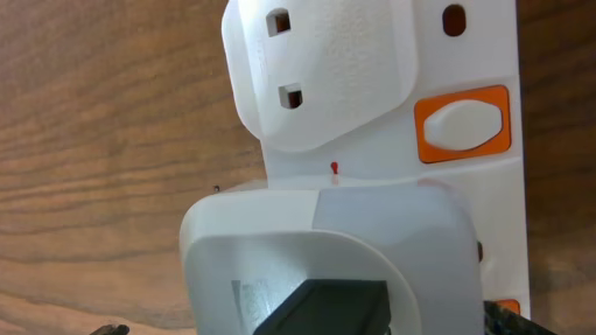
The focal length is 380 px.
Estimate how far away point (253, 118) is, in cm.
10.1
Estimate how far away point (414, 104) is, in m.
0.089
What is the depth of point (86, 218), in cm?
18.0
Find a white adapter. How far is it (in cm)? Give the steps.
Pixel: (376, 85)
Edge pixels: (210, 196), (523, 196)
Span in the image = 523 - 210 = 313 px
Actual span ≈ 7.5 cm
Depth = focal length * actual span / span in the image = 380 * 7.5 / 313 = 9.1 cm
